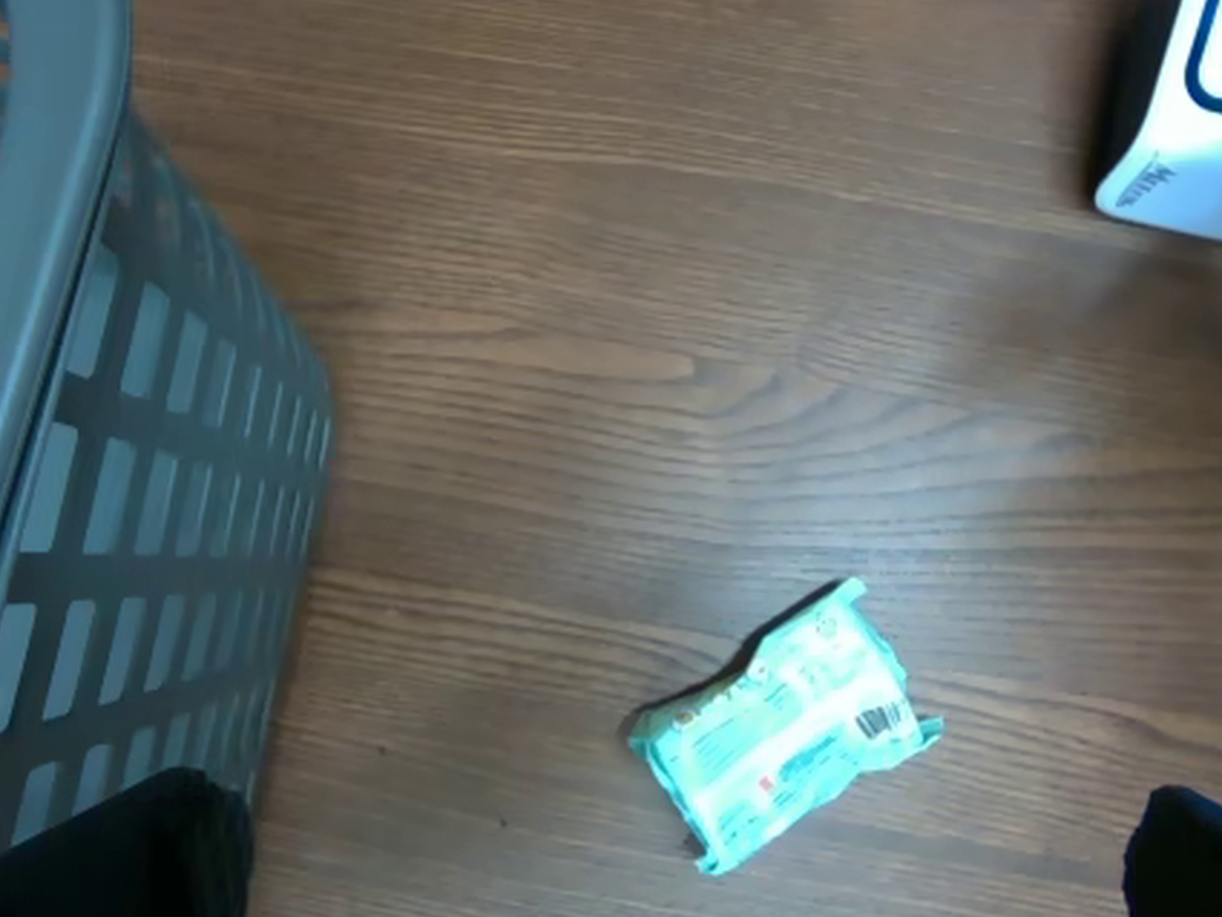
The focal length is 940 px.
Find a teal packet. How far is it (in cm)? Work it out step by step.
Pixel: (754, 748)
Opposite edges: (673, 797), (895, 658)
Apparent size = sqrt((895 - 673)^2 + (797 - 658)^2) = 262 px
Real size ≈ 10.9 cm
Depth = focal length * real size / apparent size = 940 * 10.9 / 262 = 39.1 cm
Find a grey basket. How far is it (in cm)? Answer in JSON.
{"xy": [47, 392], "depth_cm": 15.1}
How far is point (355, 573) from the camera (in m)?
0.412
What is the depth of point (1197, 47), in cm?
37.6
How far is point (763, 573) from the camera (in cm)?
42.0
